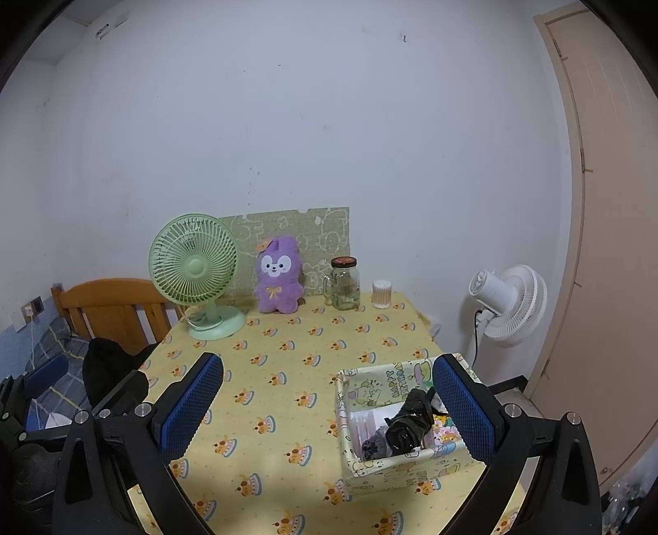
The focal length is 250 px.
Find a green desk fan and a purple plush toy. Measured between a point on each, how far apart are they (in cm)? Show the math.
Green desk fan: pixel (193, 257), depth ≈ 48.7 cm
Purple plush toy: pixel (279, 288), depth ≈ 70.1 cm
Gap in the image plane ≈ 17.0 cm
Depth gap = 70.1 - 48.7 = 21.4 cm
Straight-line distance = sqrt(gap in the image plane^2 + depth gap^2) = sqrt(17.0^2 + 21.4^2) = 27.3 cm
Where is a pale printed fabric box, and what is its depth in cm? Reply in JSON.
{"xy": [362, 389], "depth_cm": 34.5}
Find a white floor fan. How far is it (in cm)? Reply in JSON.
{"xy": [513, 298], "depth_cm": 65.4}
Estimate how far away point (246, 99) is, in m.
0.596
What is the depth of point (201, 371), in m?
0.089
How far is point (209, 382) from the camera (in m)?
0.092
